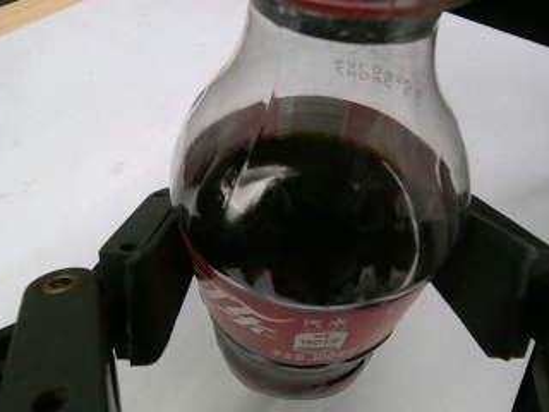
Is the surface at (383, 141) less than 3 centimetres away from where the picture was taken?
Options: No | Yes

No

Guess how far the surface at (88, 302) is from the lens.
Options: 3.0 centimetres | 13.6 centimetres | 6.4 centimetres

6.4 centimetres

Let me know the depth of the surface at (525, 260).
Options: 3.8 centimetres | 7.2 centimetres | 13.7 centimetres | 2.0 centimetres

7.2 centimetres

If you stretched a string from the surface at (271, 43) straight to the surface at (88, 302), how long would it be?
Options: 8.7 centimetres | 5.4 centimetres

5.4 centimetres

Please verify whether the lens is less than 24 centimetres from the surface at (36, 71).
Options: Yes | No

No

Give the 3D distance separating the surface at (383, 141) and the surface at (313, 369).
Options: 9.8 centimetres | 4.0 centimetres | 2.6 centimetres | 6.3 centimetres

6.3 centimetres

